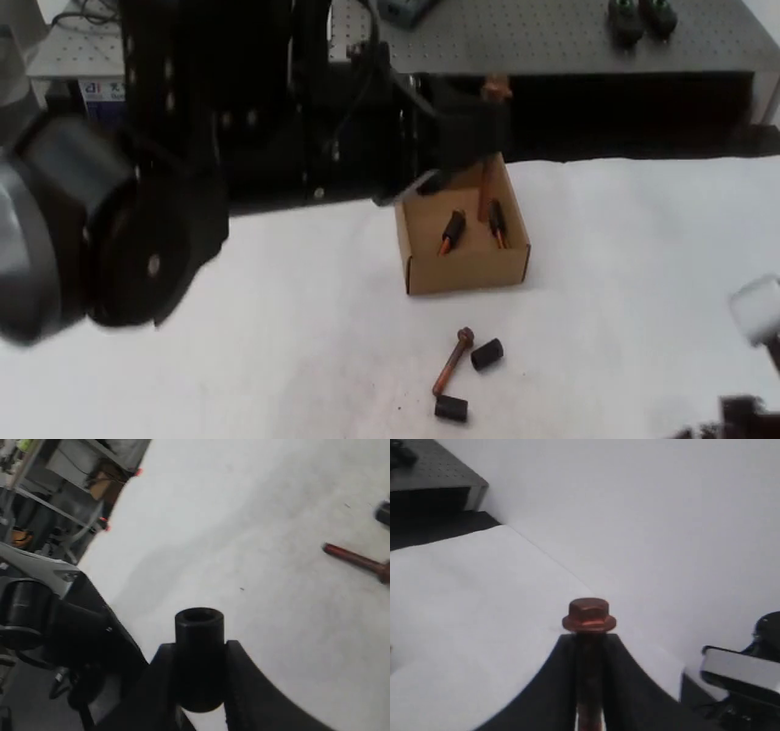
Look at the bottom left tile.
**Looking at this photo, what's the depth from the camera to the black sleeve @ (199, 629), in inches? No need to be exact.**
approximately 4 inches

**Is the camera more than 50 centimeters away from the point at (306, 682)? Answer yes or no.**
no

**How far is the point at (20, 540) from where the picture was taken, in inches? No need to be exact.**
approximately 99 inches

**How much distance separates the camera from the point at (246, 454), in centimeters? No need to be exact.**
approximately 45 centimeters

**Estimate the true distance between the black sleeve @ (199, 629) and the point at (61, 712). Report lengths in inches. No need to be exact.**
approximately 20 inches

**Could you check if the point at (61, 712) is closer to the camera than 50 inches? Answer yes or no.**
yes

